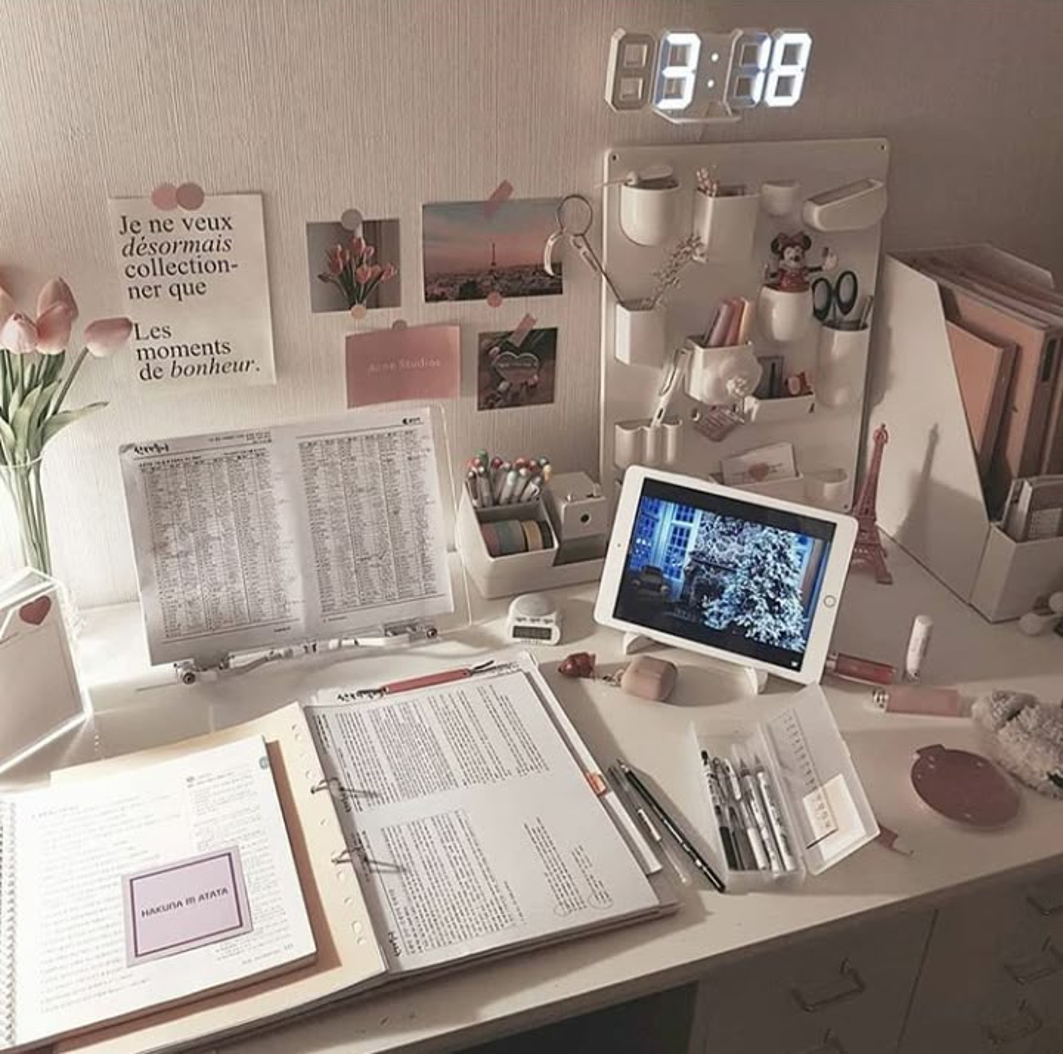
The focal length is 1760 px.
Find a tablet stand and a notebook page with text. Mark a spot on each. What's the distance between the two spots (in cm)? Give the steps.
Tablet stand: pixel (707, 660), depth ≈ 178.2 cm
Notebook page with text: pixel (473, 820), depth ≈ 155.0 cm
Difference in the image plane ≈ 26.1 cm
Depth difference = 178.2 - 155.0 = 23.2 cm
Total distance = √(difference in the image plane² + depth difference²) = √(26.1² + 23.2²) = 34.9 cm
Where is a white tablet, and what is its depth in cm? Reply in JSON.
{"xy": [725, 573], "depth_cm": 173.6}
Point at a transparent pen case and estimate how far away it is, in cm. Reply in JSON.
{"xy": [778, 794], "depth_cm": 159.2}
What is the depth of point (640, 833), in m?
1.552
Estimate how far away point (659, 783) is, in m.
1.617
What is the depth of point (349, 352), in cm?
180.3
